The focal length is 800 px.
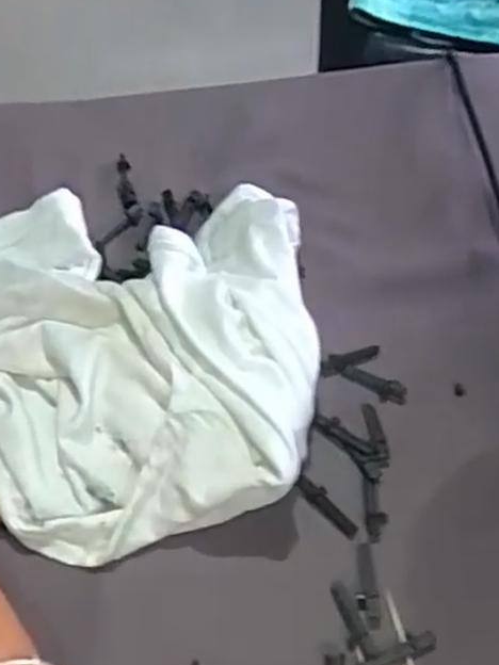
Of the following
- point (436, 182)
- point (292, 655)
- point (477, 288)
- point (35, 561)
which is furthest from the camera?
point (436, 182)

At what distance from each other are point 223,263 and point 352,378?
0.092 m

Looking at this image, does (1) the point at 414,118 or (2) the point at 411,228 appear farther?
(1) the point at 414,118

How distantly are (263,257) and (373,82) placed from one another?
8.36 inches

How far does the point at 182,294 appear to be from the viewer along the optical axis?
0.388 metres

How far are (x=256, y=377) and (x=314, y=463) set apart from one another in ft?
0.182

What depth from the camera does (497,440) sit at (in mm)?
394

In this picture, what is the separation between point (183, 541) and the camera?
0.368 m

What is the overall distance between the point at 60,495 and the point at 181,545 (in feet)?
0.196

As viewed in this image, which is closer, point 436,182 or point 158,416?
point 158,416

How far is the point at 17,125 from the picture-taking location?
0.543m

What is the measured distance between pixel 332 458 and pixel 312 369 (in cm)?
4.5

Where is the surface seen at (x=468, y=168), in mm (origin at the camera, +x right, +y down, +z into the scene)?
(141, -105, 508)

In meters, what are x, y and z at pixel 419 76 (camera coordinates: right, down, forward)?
(0.121, -0.181, 0.566)

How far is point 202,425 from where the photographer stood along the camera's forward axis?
1.176ft

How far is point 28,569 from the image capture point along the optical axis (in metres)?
0.368

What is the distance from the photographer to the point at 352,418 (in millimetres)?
407

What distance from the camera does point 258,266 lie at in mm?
412

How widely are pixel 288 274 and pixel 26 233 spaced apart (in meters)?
0.170

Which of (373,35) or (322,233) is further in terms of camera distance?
(373,35)

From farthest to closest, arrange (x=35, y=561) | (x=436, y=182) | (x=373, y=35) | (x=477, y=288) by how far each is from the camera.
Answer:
1. (x=373, y=35)
2. (x=436, y=182)
3. (x=477, y=288)
4. (x=35, y=561)

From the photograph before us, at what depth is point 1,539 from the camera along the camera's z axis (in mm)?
374

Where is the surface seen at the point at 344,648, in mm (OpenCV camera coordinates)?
(41, 135, 333)
